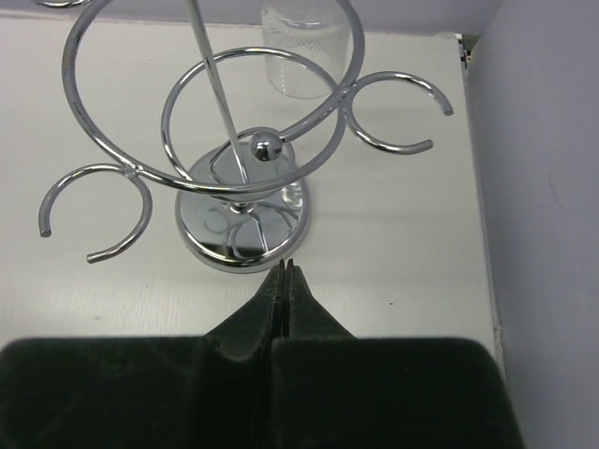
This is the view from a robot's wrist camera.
distance from the surface at (475, 65) to the surface at (399, 203): 25.1 cm
the surface at (276, 253) distance to camera: 38.6 cm
depth at the surface at (127, 217): 40.3 cm
depth of the surface at (540, 69): 37.1 cm
